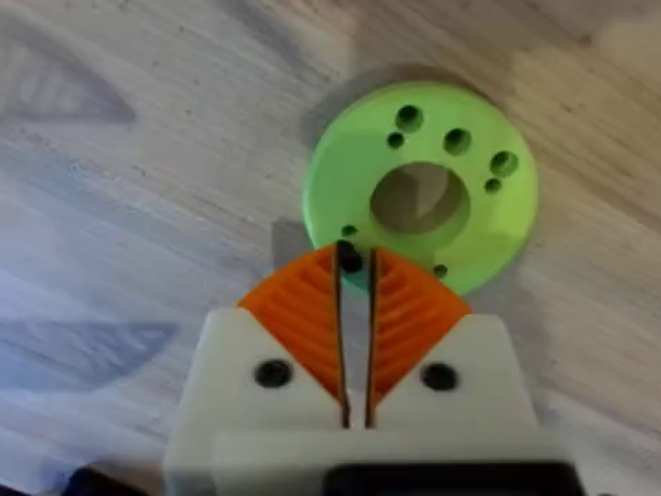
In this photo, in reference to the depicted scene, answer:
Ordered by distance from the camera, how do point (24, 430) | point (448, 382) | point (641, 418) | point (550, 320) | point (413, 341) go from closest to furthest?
point (448, 382) → point (413, 341) → point (550, 320) → point (641, 418) → point (24, 430)

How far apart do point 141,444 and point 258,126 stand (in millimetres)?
193

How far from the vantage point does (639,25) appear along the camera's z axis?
6.83 inches

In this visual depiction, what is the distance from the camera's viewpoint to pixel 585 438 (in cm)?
26.6

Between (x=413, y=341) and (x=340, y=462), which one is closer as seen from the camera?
(x=340, y=462)

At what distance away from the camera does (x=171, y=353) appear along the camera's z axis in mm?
252

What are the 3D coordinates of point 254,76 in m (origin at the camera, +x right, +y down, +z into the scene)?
(-0.029, -0.064, 0.189)

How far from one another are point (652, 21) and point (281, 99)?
0.136 metres

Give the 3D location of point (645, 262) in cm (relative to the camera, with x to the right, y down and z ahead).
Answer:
(13.8, 0.6, 21.6)

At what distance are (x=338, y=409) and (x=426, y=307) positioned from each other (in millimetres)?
57

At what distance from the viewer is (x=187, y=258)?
22.7cm

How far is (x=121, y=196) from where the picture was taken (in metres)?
0.215

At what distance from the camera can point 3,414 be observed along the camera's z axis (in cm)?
27.8

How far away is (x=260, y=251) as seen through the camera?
0.223 metres

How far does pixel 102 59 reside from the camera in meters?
0.190

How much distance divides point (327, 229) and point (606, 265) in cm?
12.6

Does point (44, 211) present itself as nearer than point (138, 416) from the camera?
Yes
